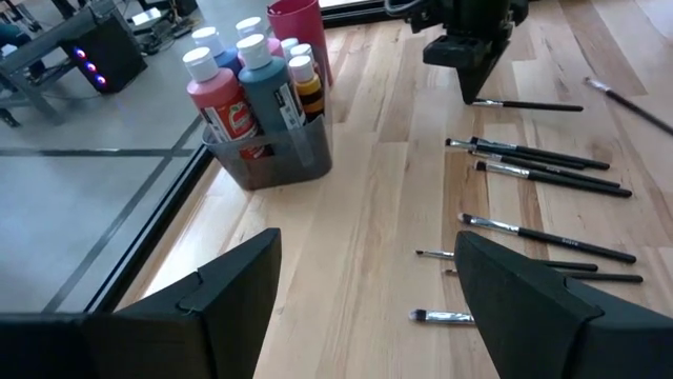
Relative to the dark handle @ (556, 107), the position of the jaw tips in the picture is lower.
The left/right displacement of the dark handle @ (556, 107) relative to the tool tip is 247 mm to the right.
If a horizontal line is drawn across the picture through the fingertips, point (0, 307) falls below it.
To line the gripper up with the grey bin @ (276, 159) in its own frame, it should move 82 mm to the left and 41 mm down.
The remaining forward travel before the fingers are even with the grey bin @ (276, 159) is 279 mm.
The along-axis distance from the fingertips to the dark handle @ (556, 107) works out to 315 mm.
